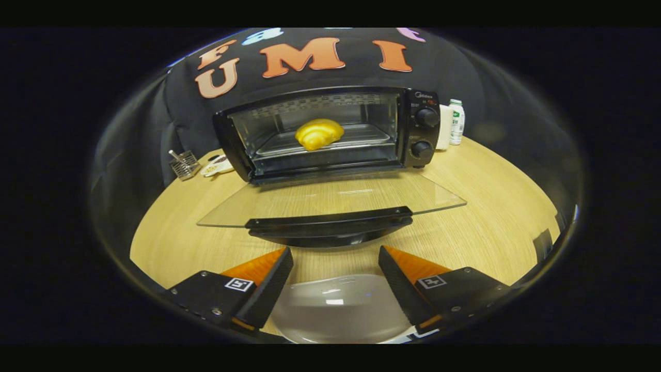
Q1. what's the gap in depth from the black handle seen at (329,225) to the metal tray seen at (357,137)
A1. approx. 172 mm

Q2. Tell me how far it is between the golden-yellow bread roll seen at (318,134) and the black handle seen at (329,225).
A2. approx. 189 mm

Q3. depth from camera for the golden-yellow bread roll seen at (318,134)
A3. approx. 267 mm

